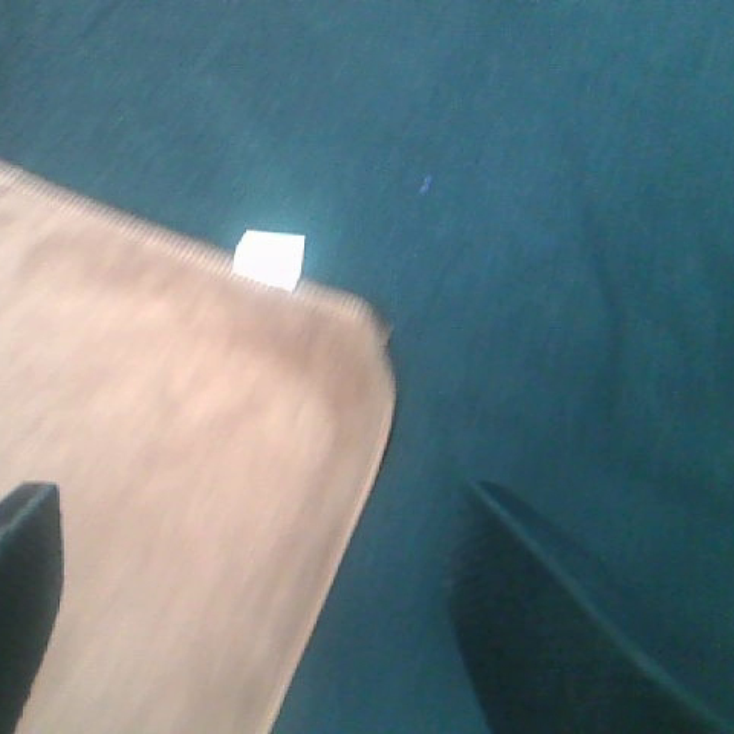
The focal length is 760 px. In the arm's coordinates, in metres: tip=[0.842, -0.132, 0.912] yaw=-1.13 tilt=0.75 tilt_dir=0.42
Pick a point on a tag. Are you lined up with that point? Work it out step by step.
Tag: at (269, 257)
Where the gripper would land, going straight down: (237, 604)
Error right in the picture ≈ 0.013 m
Error up in the picture ≈ 0.138 m
Picture right, in the arm's axes = (cos(yaw), sin(yaw)) = (cos(-1.13), sin(-1.13)) = (0.427, -0.904)
Picture up, in the arm's axes = (-sin(yaw), cos(yaw)) = (0.904, 0.427)
Move = error right × picture right + error up × picture up = 0.013 × (0.427, -0.904) + 0.138 × (0.904, 0.427) = (0.130, 0.047) m
New position = tip + move = (0.842, -0.132) + (0.130, 0.047) = (0.972, -0.085) m
Length of the move = √(0.130² + 0.047²) = 0.138 m
Lined up (within 0.02 m)? 0.138 ≥ 0.02, so no
